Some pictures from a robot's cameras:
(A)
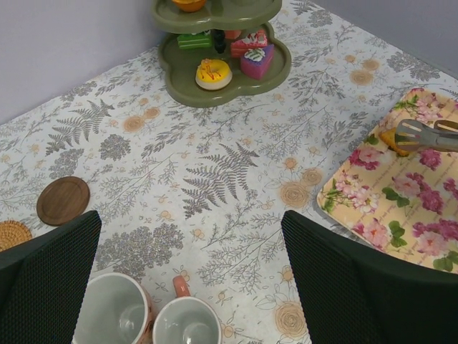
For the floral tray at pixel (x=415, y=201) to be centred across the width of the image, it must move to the left.
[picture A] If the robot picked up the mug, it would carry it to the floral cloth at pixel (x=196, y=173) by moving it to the right in the frame.
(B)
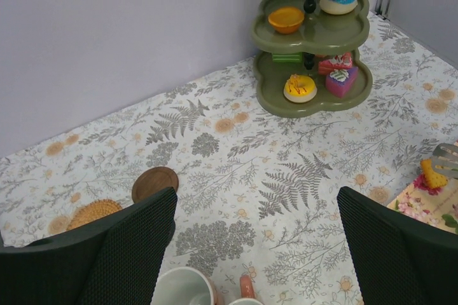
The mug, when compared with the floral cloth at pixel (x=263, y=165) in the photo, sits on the left.
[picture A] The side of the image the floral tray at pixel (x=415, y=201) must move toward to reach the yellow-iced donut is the left.
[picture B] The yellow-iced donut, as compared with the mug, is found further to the right in the image.
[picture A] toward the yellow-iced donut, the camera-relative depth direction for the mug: farther
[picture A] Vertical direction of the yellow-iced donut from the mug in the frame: up
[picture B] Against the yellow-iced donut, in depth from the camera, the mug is closer.
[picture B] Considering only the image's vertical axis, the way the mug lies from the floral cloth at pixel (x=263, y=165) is down.
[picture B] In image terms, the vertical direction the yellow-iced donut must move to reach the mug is down.
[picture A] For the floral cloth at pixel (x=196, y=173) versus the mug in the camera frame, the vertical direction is up.
